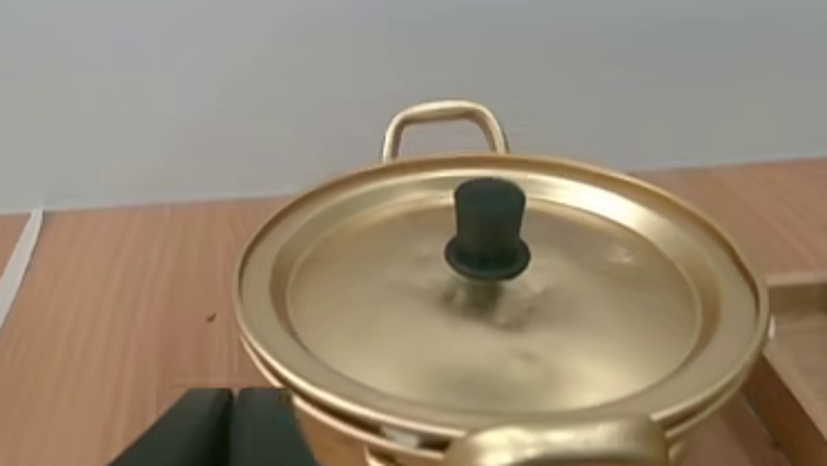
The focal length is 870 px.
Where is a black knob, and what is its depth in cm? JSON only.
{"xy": [487, 228], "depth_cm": 27.5}
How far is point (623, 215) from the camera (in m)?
0.32
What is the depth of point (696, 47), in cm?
47.0
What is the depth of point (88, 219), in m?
0.49
